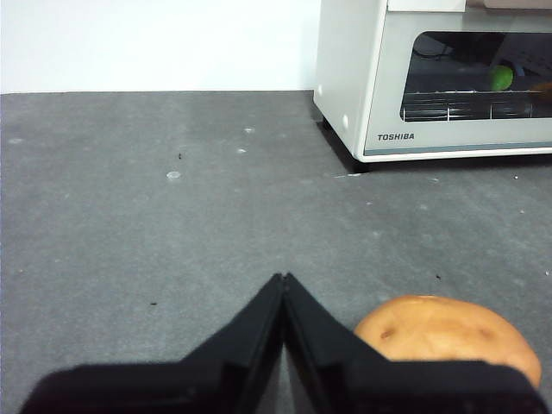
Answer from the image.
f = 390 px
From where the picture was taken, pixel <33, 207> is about 36.7 cm away.
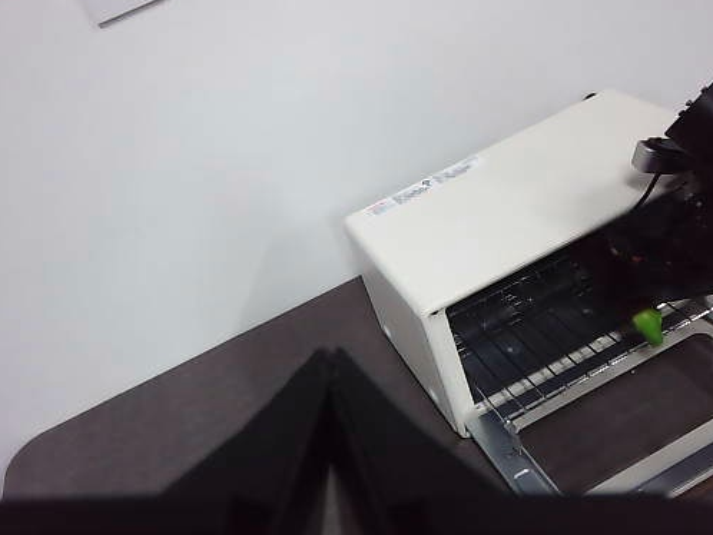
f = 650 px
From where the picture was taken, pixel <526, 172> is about 69.4 cm away.
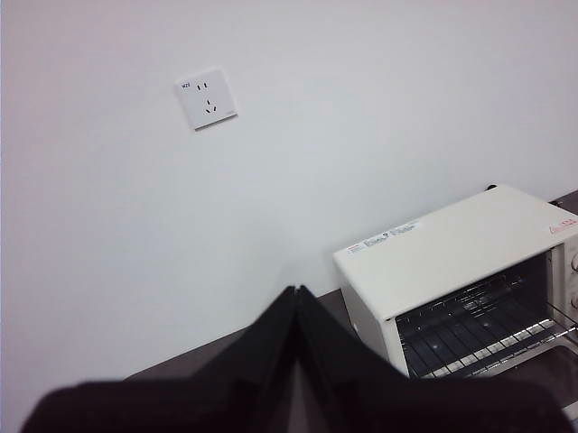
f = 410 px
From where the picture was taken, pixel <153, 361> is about 93.3 cm away.
